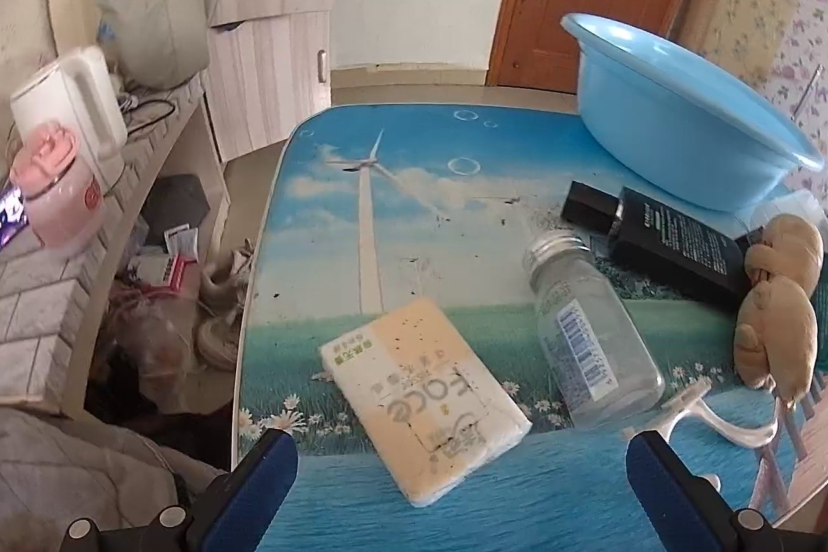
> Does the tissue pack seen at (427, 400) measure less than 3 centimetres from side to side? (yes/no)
No
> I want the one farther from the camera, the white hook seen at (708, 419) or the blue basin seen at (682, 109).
The blue basin is the more distant one.
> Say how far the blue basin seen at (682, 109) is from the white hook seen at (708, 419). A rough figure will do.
About 18 centimetres, straight-line.
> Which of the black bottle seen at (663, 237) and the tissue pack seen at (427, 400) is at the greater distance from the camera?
The black bottle lies farther out.
